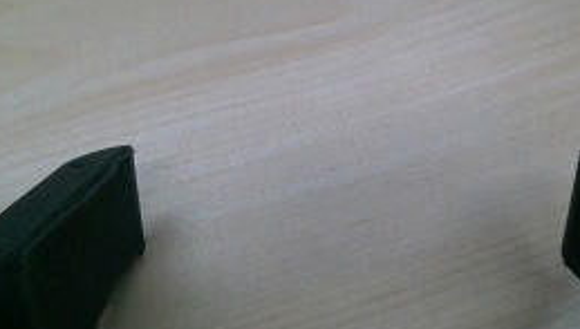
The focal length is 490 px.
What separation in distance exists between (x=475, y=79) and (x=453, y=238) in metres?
0.04

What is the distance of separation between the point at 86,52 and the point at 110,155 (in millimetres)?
53

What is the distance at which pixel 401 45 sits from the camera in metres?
0.13

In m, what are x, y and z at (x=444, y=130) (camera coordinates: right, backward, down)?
(0.037, -0.116, -0.008)

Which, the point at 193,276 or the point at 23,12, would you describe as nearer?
the point at 193,276

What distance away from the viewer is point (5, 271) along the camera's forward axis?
0.06 meters

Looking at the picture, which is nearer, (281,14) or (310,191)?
(310,191)

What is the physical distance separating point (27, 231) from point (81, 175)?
15 millimetres

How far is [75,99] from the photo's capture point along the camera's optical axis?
0.389 ft

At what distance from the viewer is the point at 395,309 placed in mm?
98

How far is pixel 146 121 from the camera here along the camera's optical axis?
11.6 centimetres

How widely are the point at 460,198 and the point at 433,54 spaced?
0.04 metres

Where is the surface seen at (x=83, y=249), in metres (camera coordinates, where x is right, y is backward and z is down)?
(-0.030, -0.073, 0.012)

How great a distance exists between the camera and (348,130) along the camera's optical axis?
0.380ft

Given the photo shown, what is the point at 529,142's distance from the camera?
0.12 m

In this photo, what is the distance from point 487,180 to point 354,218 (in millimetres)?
33

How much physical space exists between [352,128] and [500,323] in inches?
2.07

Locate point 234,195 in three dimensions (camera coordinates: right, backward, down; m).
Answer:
(-0.012, -0.108, 0.007)

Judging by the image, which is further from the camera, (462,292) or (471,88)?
(471,88)

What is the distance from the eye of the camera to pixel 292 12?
131mm

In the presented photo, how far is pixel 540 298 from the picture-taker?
99mm
